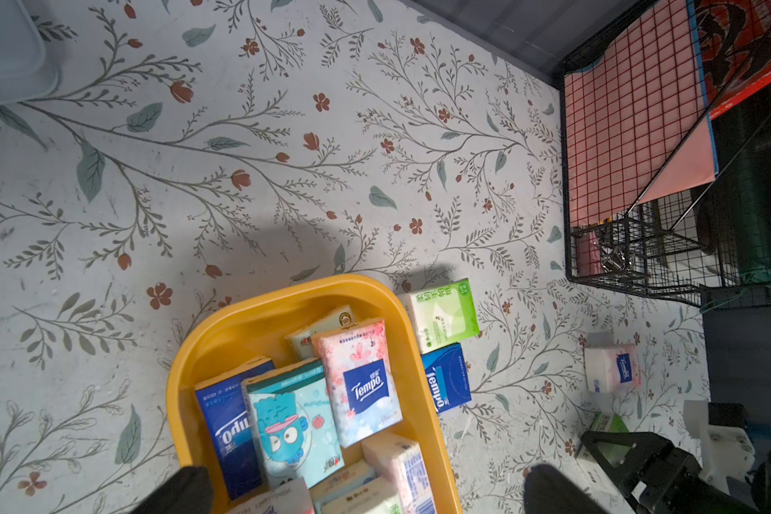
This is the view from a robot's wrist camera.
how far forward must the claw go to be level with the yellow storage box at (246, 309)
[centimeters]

Approx. 11.3 centimeters.

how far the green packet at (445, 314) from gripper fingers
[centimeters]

It's 22.5 centimeters.

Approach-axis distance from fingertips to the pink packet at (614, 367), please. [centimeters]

I'd say 26.2 centimeters.

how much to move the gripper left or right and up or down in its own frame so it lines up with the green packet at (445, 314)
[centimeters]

You'd move 7.6 centimeters to the right and 6.6 centimeters down.

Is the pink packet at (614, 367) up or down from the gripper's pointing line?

For pointing at the pink packet at (614, 367), the required vertical shift in the gripper's frame is down.

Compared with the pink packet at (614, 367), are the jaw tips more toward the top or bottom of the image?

The jaw tips are nearer the bottom of the image than the pink packet at (614, 367).

